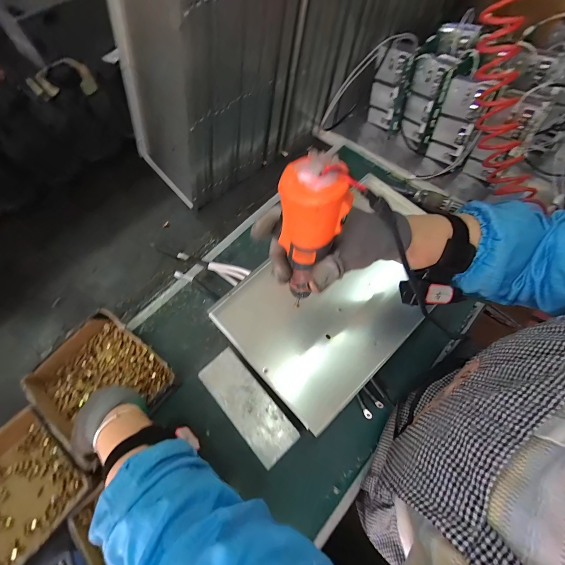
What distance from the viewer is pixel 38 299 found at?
65.6 cm

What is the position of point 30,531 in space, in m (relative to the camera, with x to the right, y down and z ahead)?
(-0.375, 0.369, 0.430)

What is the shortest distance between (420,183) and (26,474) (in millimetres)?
970

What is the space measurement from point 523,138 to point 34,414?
1061 mm

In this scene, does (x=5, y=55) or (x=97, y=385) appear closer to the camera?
(x=97, y=385)

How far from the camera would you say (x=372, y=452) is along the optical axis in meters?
0.467

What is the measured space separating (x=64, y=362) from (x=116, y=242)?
0.896ft

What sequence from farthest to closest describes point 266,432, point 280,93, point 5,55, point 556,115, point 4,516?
point 5,55, point 556,115, point 280,93, point 4,516, point 266,432

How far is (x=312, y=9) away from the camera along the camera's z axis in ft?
1.710

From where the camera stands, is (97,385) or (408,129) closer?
(97,385)

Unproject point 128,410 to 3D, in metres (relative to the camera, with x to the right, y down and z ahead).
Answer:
(-0.194, 0.161, 0.365)

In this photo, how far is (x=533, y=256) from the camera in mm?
310

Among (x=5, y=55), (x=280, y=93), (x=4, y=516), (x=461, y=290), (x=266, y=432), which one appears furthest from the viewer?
(x=5, y=55)

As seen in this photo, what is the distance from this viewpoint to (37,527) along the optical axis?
433 millimetres

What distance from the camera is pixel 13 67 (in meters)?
0.856

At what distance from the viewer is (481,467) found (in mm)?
199

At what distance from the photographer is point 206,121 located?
1.796 feet

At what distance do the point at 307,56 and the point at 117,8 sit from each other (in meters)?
0.355

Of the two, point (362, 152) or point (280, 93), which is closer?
point (280, 93)

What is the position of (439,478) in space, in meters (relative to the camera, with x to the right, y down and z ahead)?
(0.116, 0.145, 0.214)

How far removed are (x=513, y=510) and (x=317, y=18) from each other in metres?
0.732

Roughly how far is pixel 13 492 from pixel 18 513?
0.032 metres

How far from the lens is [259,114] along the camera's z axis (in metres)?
0.634
